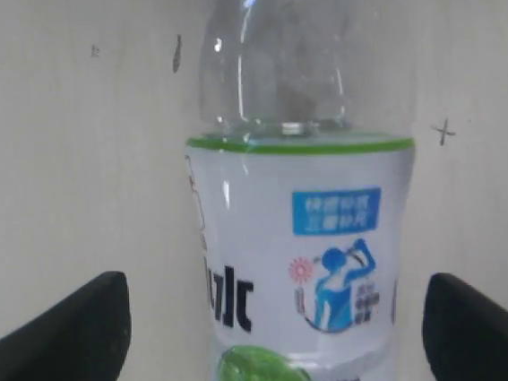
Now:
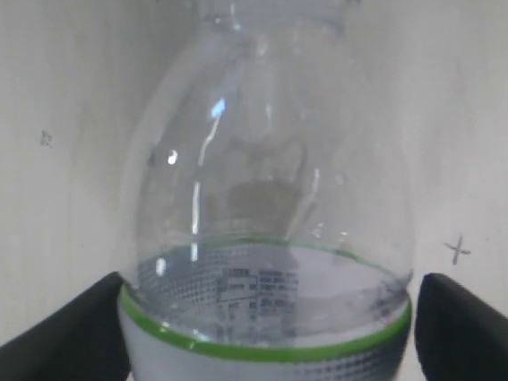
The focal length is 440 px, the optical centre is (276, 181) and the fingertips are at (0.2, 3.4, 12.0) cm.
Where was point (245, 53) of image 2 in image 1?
out of view
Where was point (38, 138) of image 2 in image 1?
[88, 51]
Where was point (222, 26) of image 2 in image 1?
out of view
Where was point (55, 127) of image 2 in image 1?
[102, 42]
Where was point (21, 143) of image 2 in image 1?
[75, 56]
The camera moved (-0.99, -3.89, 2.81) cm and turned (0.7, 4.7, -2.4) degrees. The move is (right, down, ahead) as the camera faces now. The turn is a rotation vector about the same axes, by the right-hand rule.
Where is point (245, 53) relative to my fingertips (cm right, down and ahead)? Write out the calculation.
Match in image 1: out of view, so can't triangulate
Depth: about 14.6 cm
Right of the camera = (x - centre x) * depth / focal length = (245 - 276) * 14.6 / 440 = -1.0 cm
Down from the camera = (y - centre y) * depth / focal length = (53 - 181) * 14.6 / 440 = -4.2 cm
From the fingertips = (right, down, depth) - fingertips = (-1.0, -4.2, 14.6) - (0.2, 3.4, 12.0) = (-1.2, -7.6, 2.6) cm
Between the fingers? no
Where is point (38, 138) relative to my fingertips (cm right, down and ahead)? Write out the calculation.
Match in image 1: (88, 51)
Lens distortion: small
With the camera's turn undone = (88, 51) rotated by (-0.7, -4.7, 2.4) degrees = (50, 43)
Disparity in y = 43 - 138 = -95 px
Pixels from centre = 43 - 181 = -138 px
Depth = (focal length * move down - pixels from centre * move ahead) / disparity = (440 * (-3.89) - (-138) * 2.81) / (-95) = (-1711.6 - (-387.78)) / (-95) = -1323.82 / (-95) = 13.9 cm
Right of the camera = (x - centre x) * depth / focal length = (38 - 276) * 13.9 / 440 = -7.5 cm
Down from the camera = (y - centre y) * depth / focal length = (138 - 181) * 13.9 / 440 = -1.4 cm
From the fingertips = (right, down, depth) - fingertips = (-7.5, -1.4, 13.9) - (0.2, 3.4, 12.0) = (-7.7, -4.8, 1.9) cm
Between the fingers? no
